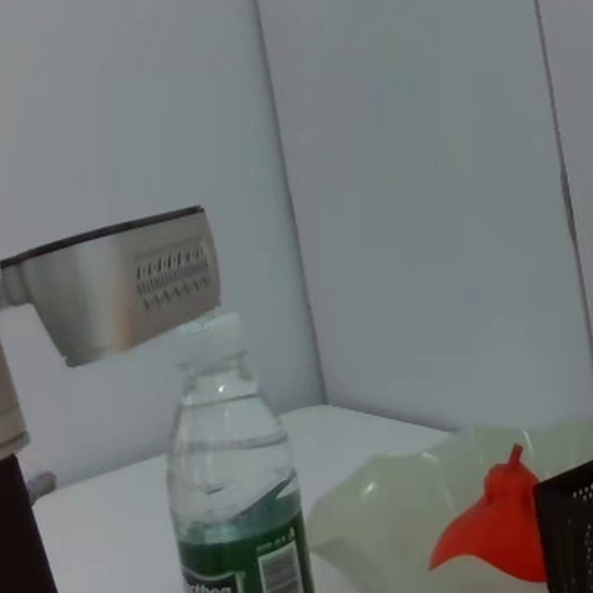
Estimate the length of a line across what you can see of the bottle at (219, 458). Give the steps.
Actual size ≈ 5.5 cm
Opposite edges: (168, 466), (288, 448)
Apparent size = √((288 − 168)² + (466 − 448)²) = 121 px
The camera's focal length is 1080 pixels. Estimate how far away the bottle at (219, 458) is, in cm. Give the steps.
Distance from the camera = focal length × actual size ÷ apparent size = 1080 × 5.5 ÷ 121 = 49.1 cm
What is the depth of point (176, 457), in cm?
50.4
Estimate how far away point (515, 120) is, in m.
0.763
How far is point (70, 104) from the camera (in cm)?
94.3
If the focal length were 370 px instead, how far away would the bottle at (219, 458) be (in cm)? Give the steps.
Distance from the camera = focal length × actual size ÷ apparent size = 370 × 5.5 ÷ 121 = 16.8 cm
